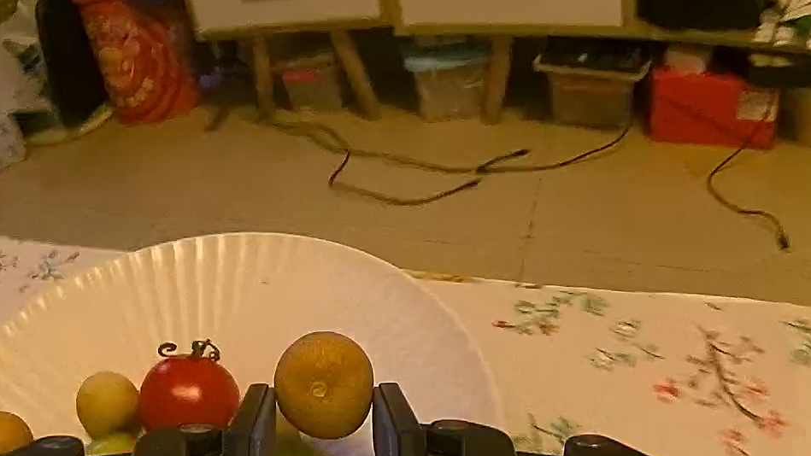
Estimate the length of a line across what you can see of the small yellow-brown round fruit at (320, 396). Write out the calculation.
Real span ~ 2.5 cm
Opposite edges: (314, 437), (331, 331)
Span in the image = sqrt((331 - 314)**2 + (437 - 331)**2) = 107 px
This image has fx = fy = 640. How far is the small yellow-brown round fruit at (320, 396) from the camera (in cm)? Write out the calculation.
Distance = focal length * real span / span in the image = 640 * 2.5 / 107 = 15.0 cm
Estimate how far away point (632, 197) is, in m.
0.83
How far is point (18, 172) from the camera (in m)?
1.31
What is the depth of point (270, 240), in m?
0.26
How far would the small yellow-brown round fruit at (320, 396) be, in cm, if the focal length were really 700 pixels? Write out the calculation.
Distance = focal length * real span / span in the image = 700 * 2.5 / 107 = 16.4 cm
